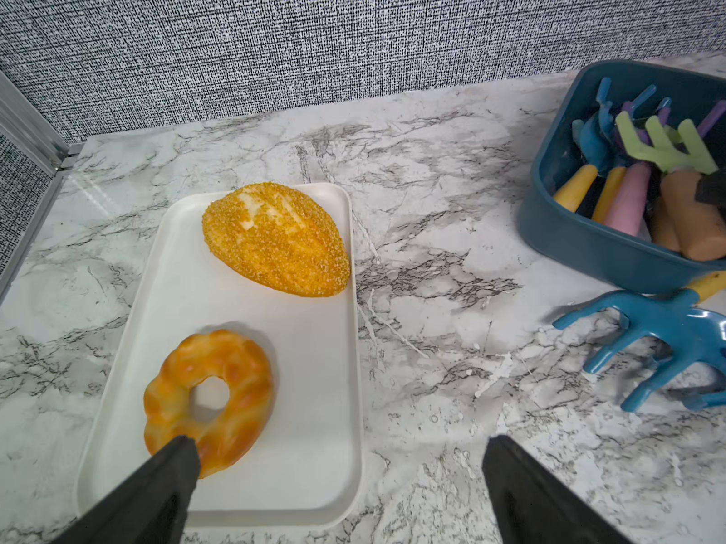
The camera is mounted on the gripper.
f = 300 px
Of the gripper's left or right sides in the wrist camera view, which one has the wooden handle at (695, 214)?
(a) right
(b) left

(a)

From the middle of the image, which direction, right or left, should a sideways sweep go so that it meets the wooden handle at (695, 214) on its way to the border?
(a) right
(b) left

(a)

